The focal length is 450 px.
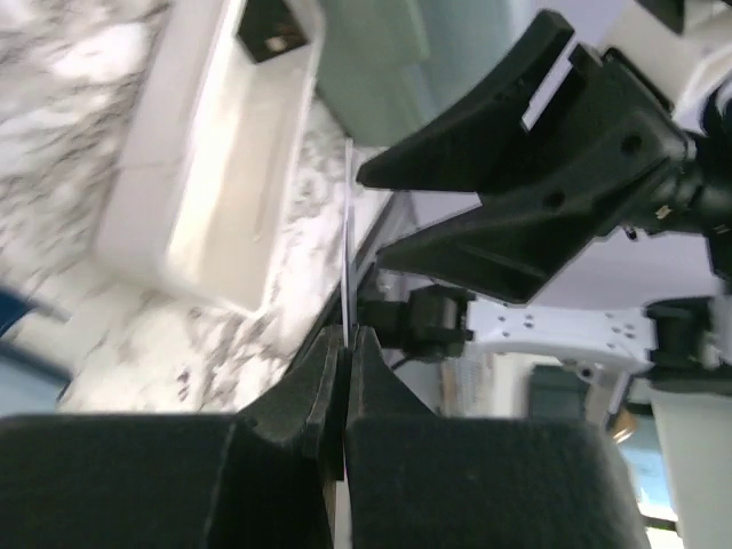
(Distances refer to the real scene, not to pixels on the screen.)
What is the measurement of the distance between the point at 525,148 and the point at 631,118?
2.88 inches

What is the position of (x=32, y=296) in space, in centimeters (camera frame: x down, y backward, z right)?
(0.8, -21.8, -16.6)

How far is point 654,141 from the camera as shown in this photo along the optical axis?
0.164m

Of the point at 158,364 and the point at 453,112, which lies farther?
the point at 158,364

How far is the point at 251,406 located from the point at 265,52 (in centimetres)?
36.4

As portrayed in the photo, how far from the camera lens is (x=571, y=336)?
1.591 ft

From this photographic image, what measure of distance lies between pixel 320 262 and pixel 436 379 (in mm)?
615

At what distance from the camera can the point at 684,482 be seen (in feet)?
6.174

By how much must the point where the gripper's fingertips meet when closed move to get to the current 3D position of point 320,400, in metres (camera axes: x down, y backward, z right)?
(0.004, 0.065, -0.002)

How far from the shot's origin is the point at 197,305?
32.5 cm

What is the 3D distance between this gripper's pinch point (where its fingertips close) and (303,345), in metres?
0.336

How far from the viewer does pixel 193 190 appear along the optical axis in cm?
31.5

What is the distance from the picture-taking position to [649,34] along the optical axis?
7.52 inches

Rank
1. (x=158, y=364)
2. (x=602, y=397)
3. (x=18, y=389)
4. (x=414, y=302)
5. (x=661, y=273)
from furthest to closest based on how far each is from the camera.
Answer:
1. (x=602, y=397)
2. (x=661, y=273)
3. (x=414, y=302)
4. (x=158, y=364)
5. (x=18, y=389)

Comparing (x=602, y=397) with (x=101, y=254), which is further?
(x=602, y=397)

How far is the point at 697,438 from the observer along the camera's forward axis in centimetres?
198.7

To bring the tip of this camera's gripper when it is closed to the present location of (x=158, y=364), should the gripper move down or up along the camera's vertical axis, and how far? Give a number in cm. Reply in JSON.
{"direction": "down", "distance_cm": 3.6}

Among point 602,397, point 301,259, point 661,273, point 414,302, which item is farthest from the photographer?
point 602,397

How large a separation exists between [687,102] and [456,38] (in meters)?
0.268

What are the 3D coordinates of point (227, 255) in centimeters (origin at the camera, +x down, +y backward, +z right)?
(-1.7, -31.8, -10.1)

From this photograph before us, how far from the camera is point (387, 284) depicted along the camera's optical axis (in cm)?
69.0

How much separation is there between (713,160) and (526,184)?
9.2 centimetres

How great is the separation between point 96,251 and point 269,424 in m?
0.228

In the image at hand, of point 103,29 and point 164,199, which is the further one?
point 103,29

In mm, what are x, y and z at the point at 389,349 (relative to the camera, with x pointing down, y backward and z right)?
(88, -568, 25)

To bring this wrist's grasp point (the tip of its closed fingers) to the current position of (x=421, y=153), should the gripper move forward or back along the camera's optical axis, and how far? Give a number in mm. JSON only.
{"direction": "forward", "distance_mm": 85}

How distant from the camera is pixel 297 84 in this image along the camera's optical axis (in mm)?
351
